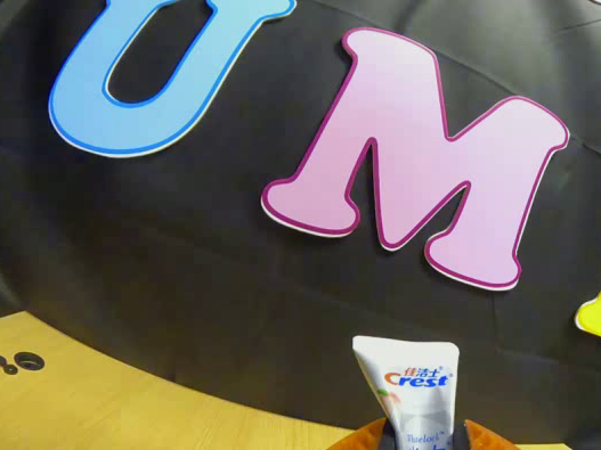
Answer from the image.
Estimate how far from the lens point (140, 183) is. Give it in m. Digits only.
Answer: 0.453
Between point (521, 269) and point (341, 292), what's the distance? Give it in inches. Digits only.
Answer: 10.3
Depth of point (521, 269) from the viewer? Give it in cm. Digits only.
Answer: 44.6
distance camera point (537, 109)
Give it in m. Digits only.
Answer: 0.429
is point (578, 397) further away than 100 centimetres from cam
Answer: no
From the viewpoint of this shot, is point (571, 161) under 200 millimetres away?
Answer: no
